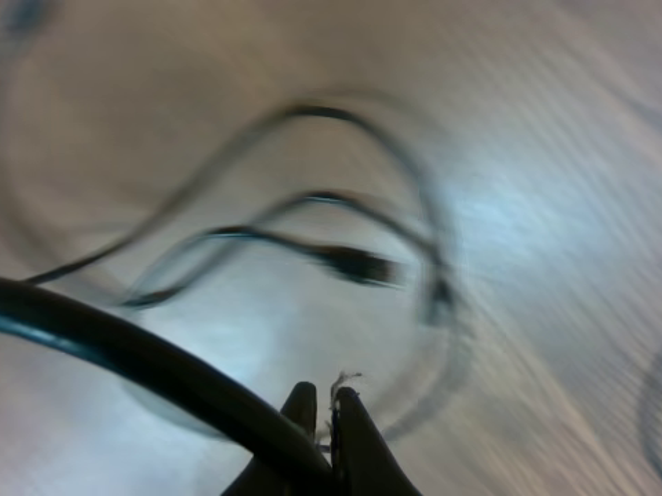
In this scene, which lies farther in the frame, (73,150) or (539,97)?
(73,150)

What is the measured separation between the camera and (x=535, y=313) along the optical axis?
10.25 inches

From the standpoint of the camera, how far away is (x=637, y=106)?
22.7cm

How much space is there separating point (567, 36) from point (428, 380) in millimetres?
205

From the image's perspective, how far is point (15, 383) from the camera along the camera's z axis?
1.024 feet

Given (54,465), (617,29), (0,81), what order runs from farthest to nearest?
(54,465), (0,81), (617,29)

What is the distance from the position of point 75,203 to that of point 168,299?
3.20 inches

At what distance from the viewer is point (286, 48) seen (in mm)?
237

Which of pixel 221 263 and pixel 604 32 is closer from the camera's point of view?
pixel 604 32

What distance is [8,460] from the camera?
0.332 meters

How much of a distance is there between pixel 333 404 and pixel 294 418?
22.2cm

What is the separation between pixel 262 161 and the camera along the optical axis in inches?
9.99

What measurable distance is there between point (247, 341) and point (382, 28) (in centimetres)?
19.7

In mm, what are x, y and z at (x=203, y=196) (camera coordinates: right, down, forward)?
(-75, -30, 262)

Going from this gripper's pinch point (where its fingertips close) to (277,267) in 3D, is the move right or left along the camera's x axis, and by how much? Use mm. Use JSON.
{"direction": "left", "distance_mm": 31}

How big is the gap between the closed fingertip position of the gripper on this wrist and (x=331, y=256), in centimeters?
17.1

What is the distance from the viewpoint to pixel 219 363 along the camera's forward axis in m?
0.291

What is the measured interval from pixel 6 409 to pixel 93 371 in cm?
8.1

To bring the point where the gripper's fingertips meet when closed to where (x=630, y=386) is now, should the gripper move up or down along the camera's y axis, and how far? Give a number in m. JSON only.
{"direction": "down", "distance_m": 0.049}

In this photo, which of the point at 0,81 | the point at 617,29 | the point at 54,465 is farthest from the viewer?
the point at 54,465

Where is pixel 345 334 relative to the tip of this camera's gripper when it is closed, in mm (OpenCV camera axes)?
(10, 19, 181)

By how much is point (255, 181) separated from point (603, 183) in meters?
0.190

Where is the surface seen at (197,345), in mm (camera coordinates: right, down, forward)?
(-86, 63, 289)

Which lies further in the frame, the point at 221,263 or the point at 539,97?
the point at 221,263

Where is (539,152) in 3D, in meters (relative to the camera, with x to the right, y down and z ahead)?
(0.111, -0.051, 0.237)

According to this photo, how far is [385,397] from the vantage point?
28.4cm

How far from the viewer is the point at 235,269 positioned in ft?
0.894
